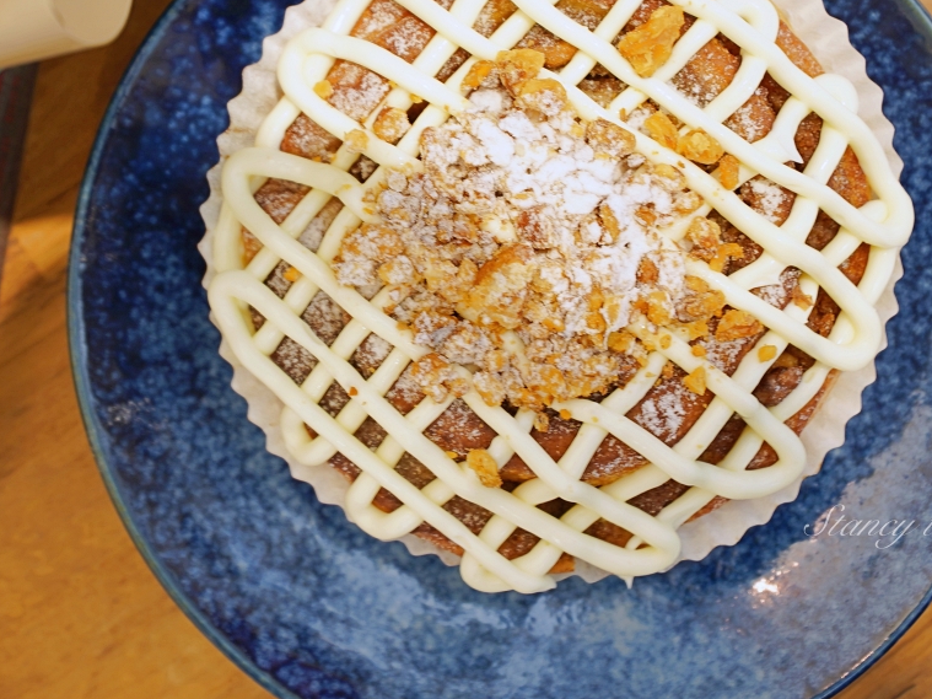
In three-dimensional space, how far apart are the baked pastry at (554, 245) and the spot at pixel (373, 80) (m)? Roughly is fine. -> About 0.05 metres
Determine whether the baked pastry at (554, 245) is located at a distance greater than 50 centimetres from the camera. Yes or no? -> No
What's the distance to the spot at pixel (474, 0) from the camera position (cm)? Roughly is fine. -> About 26 centimetres
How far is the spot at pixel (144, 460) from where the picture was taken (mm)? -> About 292 millimetres
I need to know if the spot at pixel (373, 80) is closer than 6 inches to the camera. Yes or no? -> No
